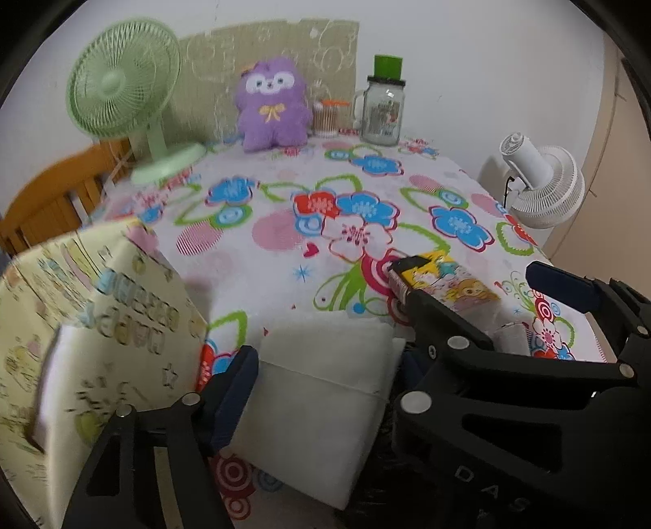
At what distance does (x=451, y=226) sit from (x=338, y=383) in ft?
0.741

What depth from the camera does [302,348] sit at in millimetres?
118

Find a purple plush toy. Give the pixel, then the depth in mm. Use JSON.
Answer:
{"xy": [271, 107], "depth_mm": 348}

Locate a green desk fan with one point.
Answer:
(122, 94)

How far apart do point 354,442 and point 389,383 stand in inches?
1.21

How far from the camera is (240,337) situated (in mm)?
161

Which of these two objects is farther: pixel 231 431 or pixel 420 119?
pixel 420 119

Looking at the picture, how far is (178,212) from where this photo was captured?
10.48 inches

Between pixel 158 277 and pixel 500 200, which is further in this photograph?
pixel 500 200

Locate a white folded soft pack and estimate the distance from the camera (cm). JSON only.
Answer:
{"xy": [322, 391], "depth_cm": 10.2}

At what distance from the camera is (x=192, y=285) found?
191 millimetres

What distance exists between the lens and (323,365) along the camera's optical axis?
10.9 centimetres

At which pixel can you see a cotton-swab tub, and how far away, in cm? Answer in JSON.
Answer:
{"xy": [326, 118], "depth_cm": 41.7}

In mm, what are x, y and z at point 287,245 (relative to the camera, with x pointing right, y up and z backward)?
(-37, 35, -222)

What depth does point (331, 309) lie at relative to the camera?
0.178 metres

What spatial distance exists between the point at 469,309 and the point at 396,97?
418mm

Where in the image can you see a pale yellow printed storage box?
(94, 326)

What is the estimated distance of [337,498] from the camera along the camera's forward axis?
76 mm

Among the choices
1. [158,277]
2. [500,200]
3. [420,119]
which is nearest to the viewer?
[158,277]

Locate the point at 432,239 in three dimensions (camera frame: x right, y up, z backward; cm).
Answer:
(10.4, 4.5, -23.3)

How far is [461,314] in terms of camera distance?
12.5cm

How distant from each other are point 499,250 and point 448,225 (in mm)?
66
